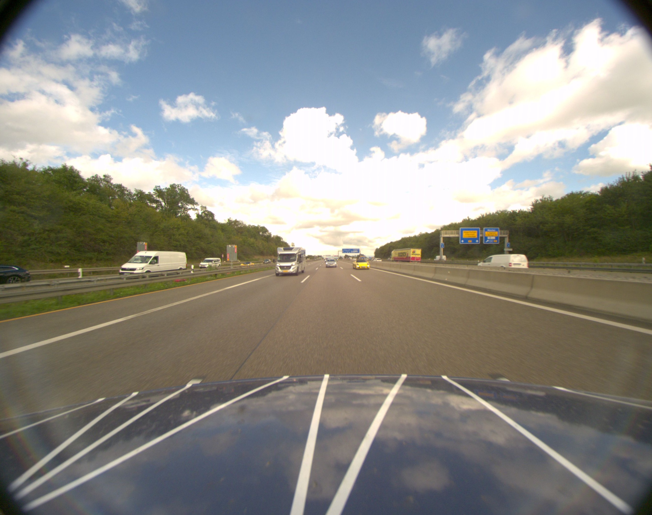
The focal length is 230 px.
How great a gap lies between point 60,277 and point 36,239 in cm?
453

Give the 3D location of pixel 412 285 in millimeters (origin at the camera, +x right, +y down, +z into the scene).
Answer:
(4752, 1426, 12798)

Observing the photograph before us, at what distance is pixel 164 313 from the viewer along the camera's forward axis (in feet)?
24.9

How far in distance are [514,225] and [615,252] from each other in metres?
25.6

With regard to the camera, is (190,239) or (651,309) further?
(190,239)

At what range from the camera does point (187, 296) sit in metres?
10.9

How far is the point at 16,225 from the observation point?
20.2 meters

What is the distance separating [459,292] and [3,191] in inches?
1407

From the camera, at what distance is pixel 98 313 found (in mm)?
7886

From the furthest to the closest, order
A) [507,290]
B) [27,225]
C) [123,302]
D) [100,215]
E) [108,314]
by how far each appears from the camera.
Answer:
1. [100,215]
2. [27,225]
3. [123,302]
4. [507,290]
5. [108,314]

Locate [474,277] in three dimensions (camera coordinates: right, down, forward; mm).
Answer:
(6820, 824, 10620)

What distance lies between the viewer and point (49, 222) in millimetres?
22482

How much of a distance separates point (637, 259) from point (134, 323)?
6083 centimetres

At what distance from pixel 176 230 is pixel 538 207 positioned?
282 feet

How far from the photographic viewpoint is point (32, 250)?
20.5 m

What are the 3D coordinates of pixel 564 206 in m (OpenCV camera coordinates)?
(50.40, -11.34, 48.59)

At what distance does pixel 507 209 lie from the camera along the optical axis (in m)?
74.8

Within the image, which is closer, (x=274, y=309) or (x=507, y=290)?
(x=274, y=309)

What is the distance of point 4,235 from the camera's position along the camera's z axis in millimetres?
19778

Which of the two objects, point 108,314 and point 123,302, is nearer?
point 108,314

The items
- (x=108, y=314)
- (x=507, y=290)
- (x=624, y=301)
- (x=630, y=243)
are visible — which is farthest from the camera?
(x=630, y=243)

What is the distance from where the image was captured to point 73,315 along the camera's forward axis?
7686 mm

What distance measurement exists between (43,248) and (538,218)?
280ft
